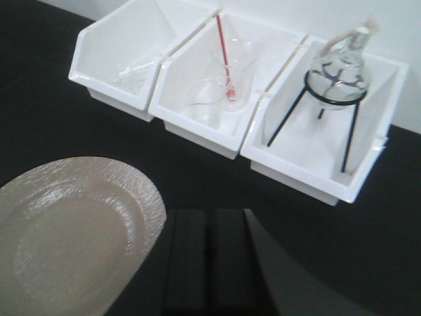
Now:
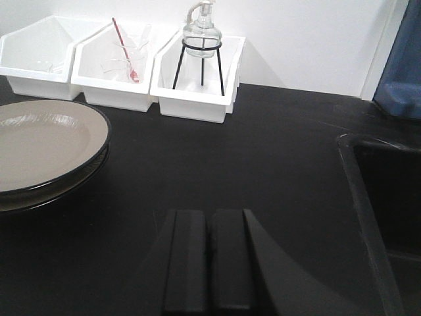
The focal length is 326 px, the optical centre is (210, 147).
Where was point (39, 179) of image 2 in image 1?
out of view
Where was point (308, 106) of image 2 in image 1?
out of view
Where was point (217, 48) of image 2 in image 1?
[357, 101]
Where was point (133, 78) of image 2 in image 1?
[229, 98]
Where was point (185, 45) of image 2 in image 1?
[307, 88]
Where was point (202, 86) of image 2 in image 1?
[318, 120]
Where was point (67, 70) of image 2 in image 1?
[146, 95]
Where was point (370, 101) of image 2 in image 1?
out of view
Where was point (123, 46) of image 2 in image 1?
[224, 54]
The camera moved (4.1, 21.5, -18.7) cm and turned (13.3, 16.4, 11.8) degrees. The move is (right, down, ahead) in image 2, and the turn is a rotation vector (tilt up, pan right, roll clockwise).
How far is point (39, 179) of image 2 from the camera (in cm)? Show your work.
Match in image 1: out of view, so can't triangulate
Depth by eye: about 38.4 cm
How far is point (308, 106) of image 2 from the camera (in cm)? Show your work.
Match in image 1: out of view, so can't triangulate
Depth by eye: about 73.1 cm
